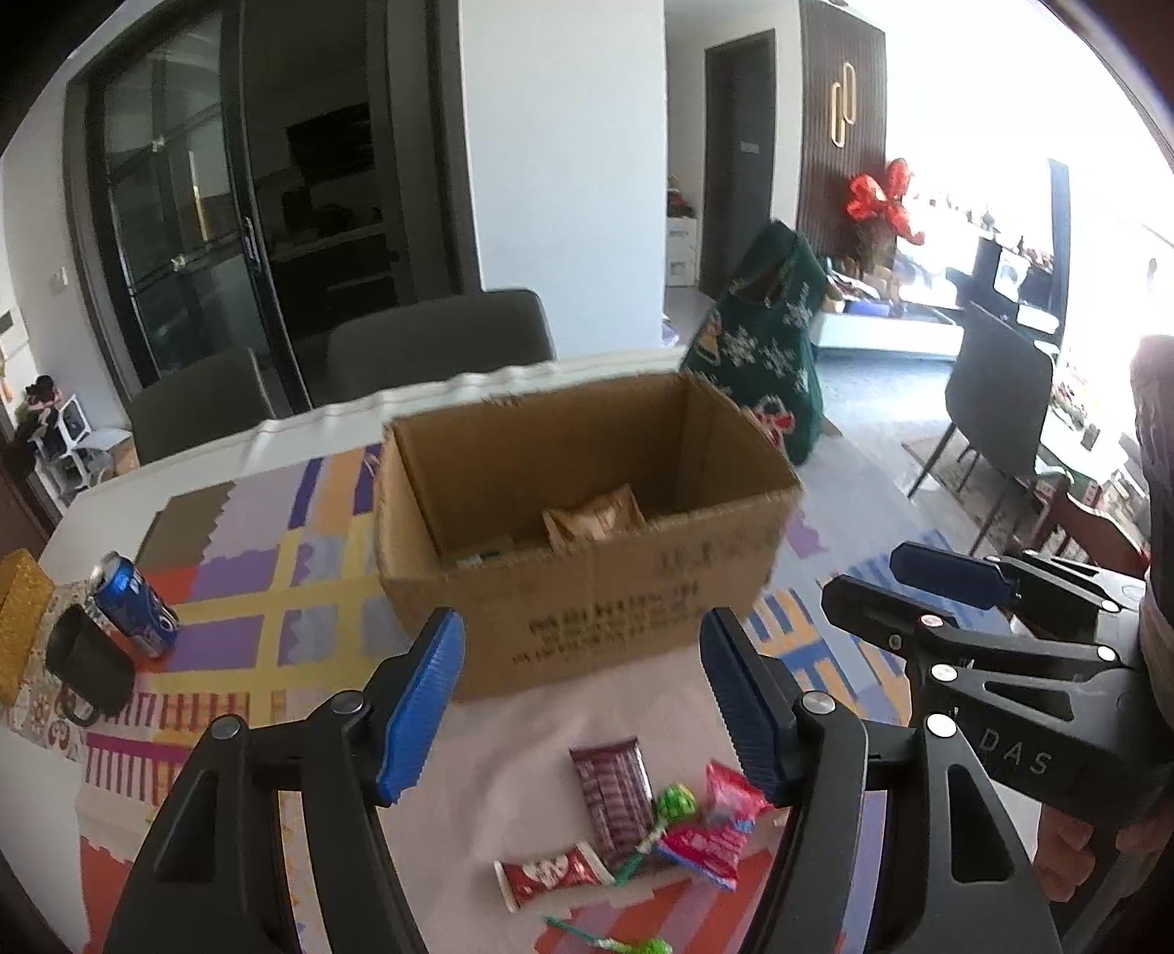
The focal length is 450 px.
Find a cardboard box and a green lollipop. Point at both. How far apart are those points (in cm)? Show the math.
Cardboard box: at (467, 475), depth ≈ 33.9 cm
Green lollipop: at (674, 803), depth ≈ 22.1 cm
Gap across the image ≈ 24.6 cm
Depth gap = 33.9 - 22.1 = 11.8 cm
Straight-line distance = √(gap across the image² + depth gap²) = √(24.6² + 11.8²) = 27.3 cm
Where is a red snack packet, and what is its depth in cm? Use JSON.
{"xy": [711, 846], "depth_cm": 19.4}
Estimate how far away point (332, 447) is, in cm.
54.9
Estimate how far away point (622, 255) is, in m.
1.30
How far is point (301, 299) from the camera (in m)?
2.63
